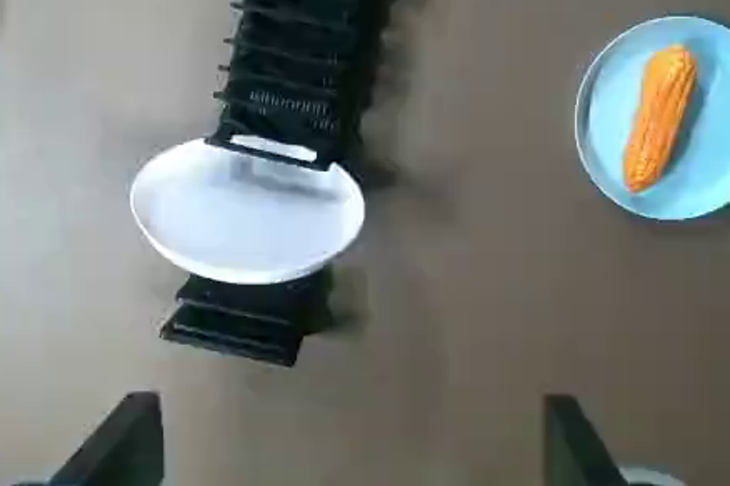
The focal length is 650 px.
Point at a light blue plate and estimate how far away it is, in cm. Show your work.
Pixel: (729, 130)
Edges: (676, 17), (676, 218)
Span in pixels = 218 − 17 = 201 px
Actual span ≈ 18.4 cm
Depth = focal length × actual span / span in pixels = 650 × 18.4 / 201 = 59.5 cm
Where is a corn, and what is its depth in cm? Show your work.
Pixel: (669, 75)
Edges: (641, 190), (677, 45)
Span in pixels = √((677 − 641)² + (190 − 45)²) = 149 px
Actual span ≈ 13.1 cm
Depth = focal length × actual span / span in pixels = 650 × 13.1 / 149 = 57.1 cm
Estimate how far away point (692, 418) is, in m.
0.634
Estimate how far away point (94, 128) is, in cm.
60.7
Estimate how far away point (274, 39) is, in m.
0.560
